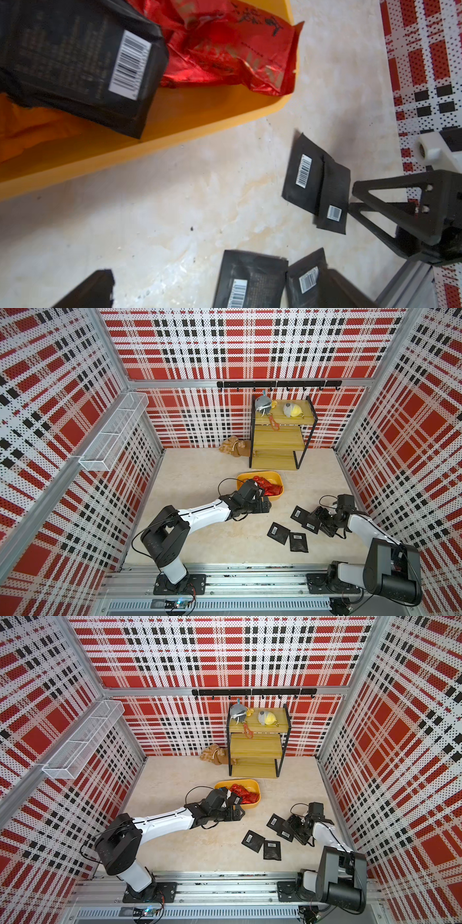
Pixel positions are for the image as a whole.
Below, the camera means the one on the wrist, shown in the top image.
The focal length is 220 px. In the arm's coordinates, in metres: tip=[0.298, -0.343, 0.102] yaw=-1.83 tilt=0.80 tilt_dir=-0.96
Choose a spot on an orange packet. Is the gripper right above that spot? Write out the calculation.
Orange packet: pixel (4, 132)
Where the gripper would land: (148, 238)
Gap right in the picture ~ -0.083 m
Gap up in the picture ~ 0.064 m
Picture right, in the arm's axes = (cos(yaw), sin(yaw)) = (cos(-1.83), sin(-1.83)) = (-0.256, -0.967)
Picture up, in the arm's axes = (-sin(yaw), cos(yaw)) = (0.967, -0.256)
Move = gap right * picture right + gap up * picture up = -0.083 * (-0.256, -0.967) + 0.064 * (0.967, -0.256) = (0.083, 0.064) m
Target = tip + move = (0.298, -0.343) + (0.083, 0.064) = (0.381, -0.279) m
Distance to move = sqrt(0.083**2 + 0.064**2) = 0.105 m
Lined up (within 0.02 m)? 0.105 >= 0.02, so no
